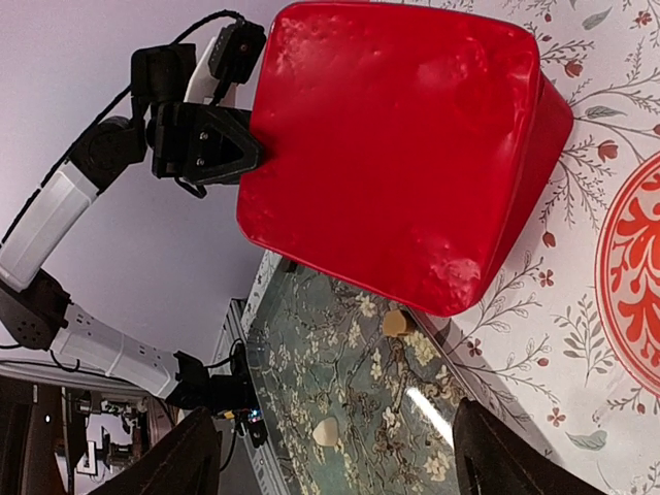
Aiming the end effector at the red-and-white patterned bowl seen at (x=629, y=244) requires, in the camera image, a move up.
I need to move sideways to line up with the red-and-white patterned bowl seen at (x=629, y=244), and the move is 148 mm right.
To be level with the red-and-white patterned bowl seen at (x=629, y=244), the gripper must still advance 57 mm.
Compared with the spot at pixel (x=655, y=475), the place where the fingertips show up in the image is higher.
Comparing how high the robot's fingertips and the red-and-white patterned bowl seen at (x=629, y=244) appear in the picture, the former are lower.
